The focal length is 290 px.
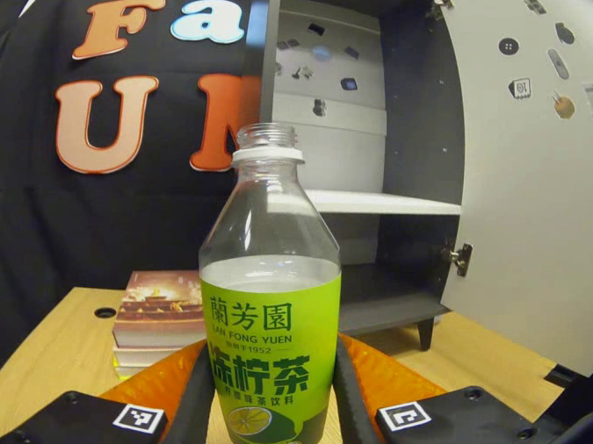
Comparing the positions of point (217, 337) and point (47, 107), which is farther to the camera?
point (47, 107)

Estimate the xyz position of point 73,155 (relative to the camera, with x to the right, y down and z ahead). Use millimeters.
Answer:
(-620, -208, 583)

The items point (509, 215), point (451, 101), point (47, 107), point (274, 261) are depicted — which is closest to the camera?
point (274, 261)

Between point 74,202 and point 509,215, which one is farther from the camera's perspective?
point 74,202

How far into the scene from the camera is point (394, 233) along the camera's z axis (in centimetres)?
62.3

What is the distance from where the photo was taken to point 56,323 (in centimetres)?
42.1

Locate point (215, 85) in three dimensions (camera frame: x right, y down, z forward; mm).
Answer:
(-217, -430, 670)

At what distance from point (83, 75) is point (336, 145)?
0.77m

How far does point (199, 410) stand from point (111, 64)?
0.91 meters

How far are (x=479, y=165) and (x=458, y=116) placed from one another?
0.12m

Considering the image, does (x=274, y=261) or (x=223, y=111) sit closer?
(x=274, y=261)

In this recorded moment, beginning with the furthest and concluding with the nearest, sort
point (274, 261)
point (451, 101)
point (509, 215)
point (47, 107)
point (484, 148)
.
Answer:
point (47, 107), point (451, 101), point (484, 148), point (509, 215), point (274, 261)

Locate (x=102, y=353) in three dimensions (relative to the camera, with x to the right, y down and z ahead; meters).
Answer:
(-0.356, 0.288, 0.381)

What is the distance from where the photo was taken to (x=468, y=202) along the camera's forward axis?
1.347 feet

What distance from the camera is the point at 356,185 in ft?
2.21

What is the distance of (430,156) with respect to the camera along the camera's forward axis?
20.41 inches

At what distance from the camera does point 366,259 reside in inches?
27.12

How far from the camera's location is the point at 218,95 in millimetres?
679

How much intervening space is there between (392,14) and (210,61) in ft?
1.83

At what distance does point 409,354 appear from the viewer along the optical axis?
1.547 feet

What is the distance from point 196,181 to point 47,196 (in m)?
0.50

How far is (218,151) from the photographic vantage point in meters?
0.71

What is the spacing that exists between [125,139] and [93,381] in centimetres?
66.2
